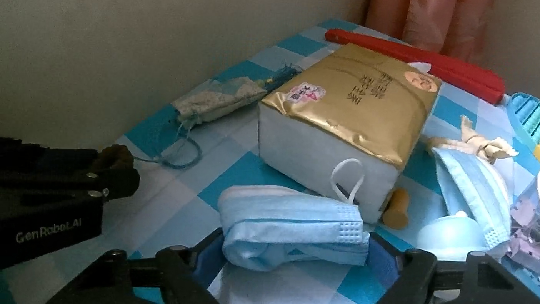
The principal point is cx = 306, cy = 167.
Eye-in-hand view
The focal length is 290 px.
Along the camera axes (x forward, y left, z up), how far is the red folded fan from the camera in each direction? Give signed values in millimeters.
(331, -216, 129)
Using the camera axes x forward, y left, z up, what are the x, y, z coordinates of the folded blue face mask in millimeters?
(127, 3, -29)
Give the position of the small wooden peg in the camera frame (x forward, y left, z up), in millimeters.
(176, -64, -28)
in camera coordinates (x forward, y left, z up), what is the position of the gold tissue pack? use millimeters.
(157, -26, 27)
